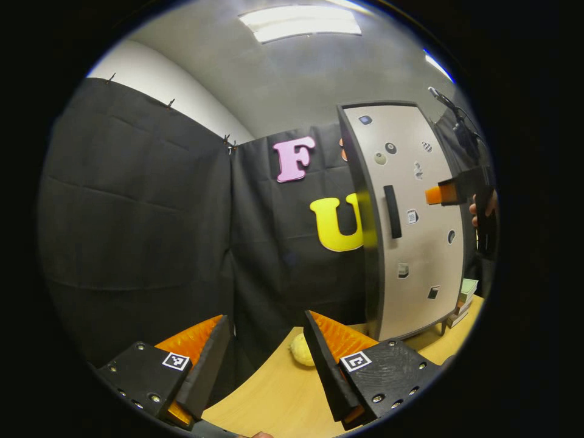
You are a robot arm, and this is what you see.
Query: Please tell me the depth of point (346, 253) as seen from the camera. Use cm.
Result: approx. 93.7 cm
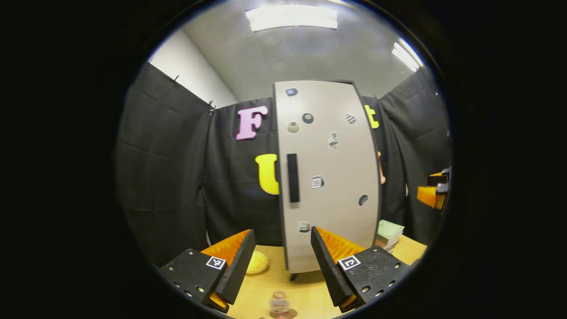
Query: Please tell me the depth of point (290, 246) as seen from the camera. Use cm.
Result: approx. 42.6 cm
